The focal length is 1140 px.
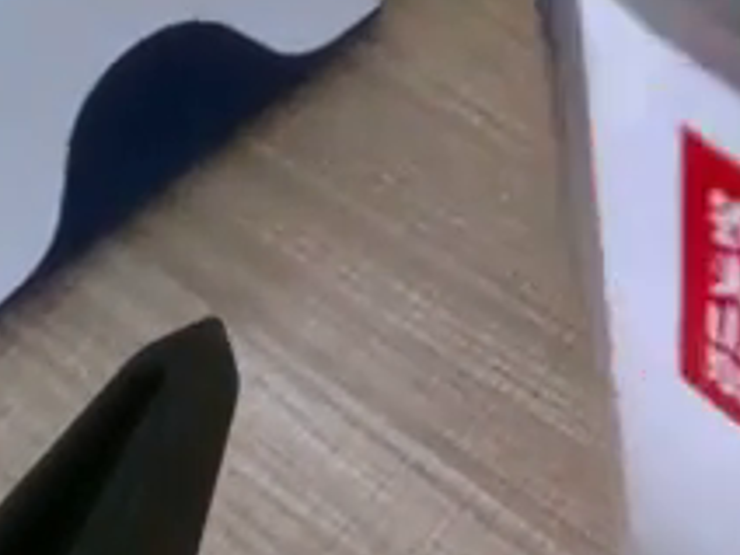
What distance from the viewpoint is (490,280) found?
20.4 cm

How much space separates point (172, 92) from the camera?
0.212 metres

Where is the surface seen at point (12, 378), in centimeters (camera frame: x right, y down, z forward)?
(-5.9, 1.8, 20.6)

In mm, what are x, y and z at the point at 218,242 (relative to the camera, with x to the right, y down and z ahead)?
(-26, -6, 216)

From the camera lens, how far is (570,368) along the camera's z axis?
0.631ft

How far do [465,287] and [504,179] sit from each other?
25 millimetres

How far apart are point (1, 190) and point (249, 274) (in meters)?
0.041

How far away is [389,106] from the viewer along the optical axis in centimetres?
22.8

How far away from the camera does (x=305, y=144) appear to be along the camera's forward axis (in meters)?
0.226

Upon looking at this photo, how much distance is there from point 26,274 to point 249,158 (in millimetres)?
45

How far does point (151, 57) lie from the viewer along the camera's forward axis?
0.206 meters

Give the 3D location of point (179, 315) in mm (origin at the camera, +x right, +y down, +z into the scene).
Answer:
(-32, 7, 209)

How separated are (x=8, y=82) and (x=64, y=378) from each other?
4.9 cm

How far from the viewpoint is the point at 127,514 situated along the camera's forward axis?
95mm

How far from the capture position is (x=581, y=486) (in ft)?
0.592

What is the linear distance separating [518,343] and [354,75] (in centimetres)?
6.9

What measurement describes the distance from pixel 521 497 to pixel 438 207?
0.195ft

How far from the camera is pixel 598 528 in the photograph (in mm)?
176
